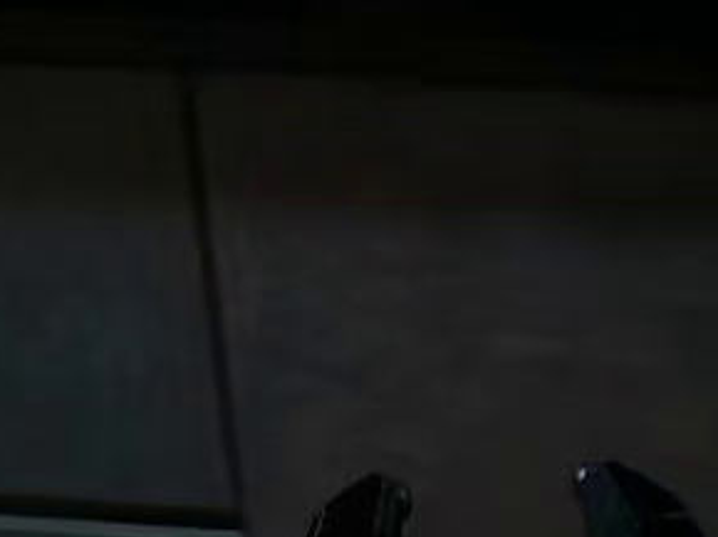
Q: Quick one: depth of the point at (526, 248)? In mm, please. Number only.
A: 291
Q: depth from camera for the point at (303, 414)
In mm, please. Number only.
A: 343
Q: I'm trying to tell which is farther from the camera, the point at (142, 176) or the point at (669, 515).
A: point at (142, 176)
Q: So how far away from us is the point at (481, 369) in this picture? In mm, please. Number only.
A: 320
